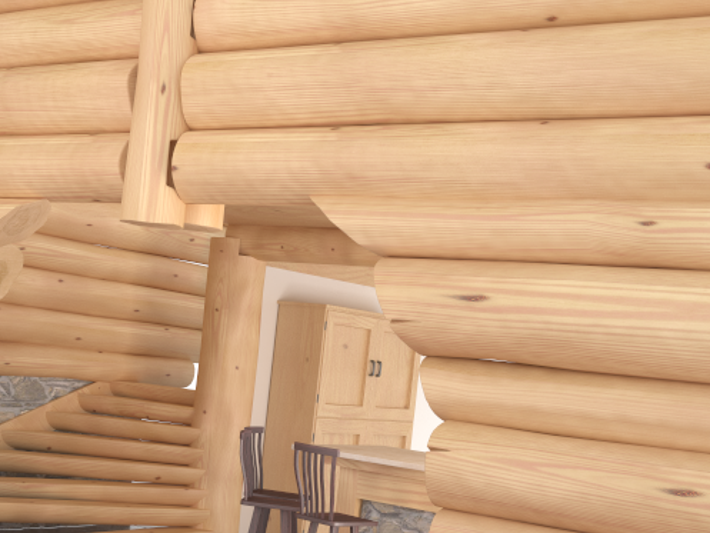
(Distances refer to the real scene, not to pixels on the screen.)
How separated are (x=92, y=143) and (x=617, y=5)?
3532 mm

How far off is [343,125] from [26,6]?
2981 millimetres

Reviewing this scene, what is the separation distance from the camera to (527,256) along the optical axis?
643 centimetres

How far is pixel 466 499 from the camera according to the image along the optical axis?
6.35 meters

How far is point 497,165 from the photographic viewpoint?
21.2 ft

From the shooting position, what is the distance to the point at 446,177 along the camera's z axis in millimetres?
6659

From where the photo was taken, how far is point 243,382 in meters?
11.7

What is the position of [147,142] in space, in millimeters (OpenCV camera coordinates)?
(-1268, -757, 7775)

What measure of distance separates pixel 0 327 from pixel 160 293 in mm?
2082

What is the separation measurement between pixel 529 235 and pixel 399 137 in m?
0.96

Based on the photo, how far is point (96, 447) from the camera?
1143 centimetres

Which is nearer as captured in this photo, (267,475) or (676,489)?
(676,489)

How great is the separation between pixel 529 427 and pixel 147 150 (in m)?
2.99

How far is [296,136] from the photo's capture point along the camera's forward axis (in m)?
7.27

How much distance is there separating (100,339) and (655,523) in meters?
7.40

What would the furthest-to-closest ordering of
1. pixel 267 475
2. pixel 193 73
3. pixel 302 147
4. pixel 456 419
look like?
pixel 267 475 > pixel 193 73 > pixel 302 147 > pixel 456 419

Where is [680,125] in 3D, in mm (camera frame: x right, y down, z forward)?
(1502, -647, 6011)

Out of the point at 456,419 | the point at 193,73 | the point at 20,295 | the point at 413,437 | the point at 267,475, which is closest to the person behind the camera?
the point at 456,419

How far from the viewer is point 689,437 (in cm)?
585

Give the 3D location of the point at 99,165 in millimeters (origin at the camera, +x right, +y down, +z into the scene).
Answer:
(-1634, -646, 8093)

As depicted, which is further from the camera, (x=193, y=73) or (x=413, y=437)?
(x=413, y=437)

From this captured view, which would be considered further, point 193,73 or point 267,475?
point 267,475

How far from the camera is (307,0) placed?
24.2 ft
